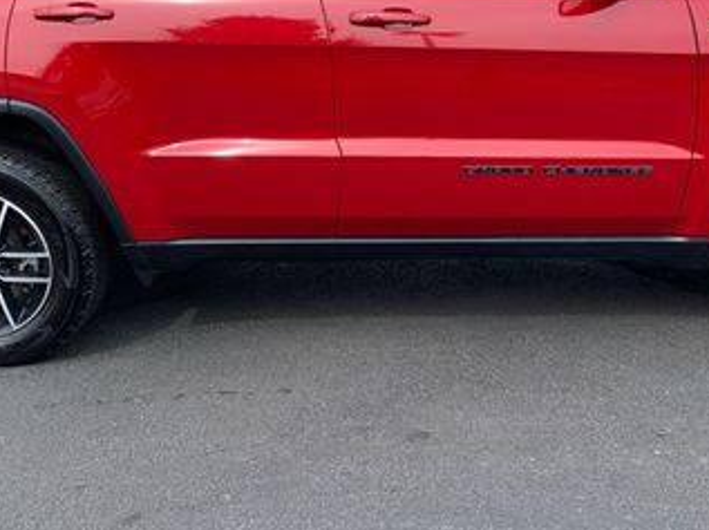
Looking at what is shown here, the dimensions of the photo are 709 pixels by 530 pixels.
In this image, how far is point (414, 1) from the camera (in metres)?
3.50

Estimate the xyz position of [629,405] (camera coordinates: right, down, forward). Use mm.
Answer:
(898, 458, 3503)

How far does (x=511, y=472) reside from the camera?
3160mm

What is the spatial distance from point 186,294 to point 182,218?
3.08 feet

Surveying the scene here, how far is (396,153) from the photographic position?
361 cm

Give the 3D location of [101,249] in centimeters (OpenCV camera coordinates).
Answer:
(-90, -6, 393)

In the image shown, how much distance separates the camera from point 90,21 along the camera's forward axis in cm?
357

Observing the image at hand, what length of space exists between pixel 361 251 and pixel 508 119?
2.35 feet

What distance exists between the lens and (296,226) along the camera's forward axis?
12.4 feet

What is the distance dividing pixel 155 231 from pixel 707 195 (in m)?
1.92

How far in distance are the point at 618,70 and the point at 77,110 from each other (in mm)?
1809

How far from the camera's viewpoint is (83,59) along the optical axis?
3.59 m

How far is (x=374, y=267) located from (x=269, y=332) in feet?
2.72

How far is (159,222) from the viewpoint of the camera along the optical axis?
12.5 feet

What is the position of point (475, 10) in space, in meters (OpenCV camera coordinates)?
(0.40, -0.84, 3.47)

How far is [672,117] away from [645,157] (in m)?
0.16

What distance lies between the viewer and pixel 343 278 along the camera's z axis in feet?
15.6

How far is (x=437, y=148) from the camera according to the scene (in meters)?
3.60
